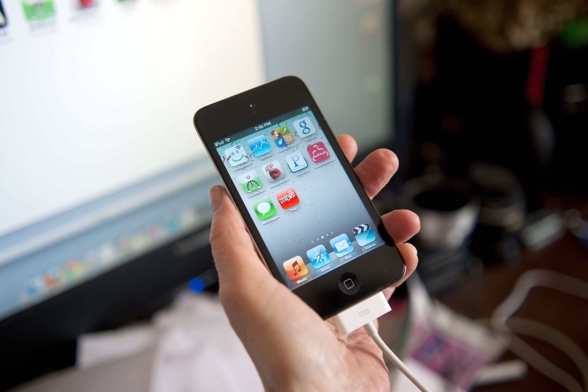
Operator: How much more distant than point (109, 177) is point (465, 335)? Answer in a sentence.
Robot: Depth-wise, point (465, 335) exceeds point (109, 177) by 7.2cm.
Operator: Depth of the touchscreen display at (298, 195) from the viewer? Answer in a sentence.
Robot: Looking through the camera, the touchscreen display at (298, 195) is about 24.1cm away.
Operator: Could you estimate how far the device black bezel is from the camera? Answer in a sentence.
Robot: The device black bezel sits 24.5cm from the camera.
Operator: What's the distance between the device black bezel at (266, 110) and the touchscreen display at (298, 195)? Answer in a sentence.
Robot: A string stretched from the device black bezel at (266, 110) to the touchscreen display at (298, 195) would measure 4.2cm.
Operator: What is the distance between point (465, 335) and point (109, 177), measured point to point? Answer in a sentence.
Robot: The vector from point (465, 335) to point (109, 177) has a length of 23.0cm.
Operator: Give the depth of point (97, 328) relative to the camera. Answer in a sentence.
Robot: The scene depth at point (97, 328) is 28.1cm.
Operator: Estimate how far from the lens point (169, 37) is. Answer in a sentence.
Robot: The distance from the camera to point (169, 37) is 25.9cm.
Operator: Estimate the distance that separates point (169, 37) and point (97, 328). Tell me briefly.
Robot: Straight-line distance, point (169, 37) to point (97, 328): 15.4cm.
